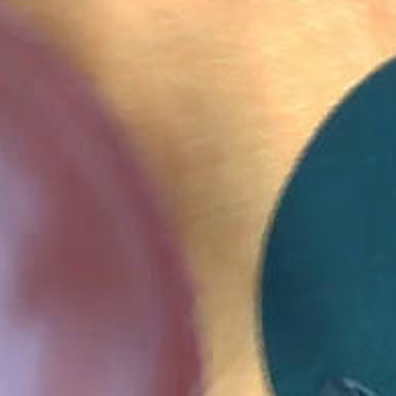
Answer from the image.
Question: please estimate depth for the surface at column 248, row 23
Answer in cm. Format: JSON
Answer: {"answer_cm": 16.1}

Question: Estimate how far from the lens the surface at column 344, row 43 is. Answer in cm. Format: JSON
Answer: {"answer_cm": 16.2}

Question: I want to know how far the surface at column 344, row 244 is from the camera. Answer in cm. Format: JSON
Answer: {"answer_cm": 17.0}

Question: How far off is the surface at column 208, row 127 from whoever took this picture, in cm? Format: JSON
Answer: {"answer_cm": 16.5}

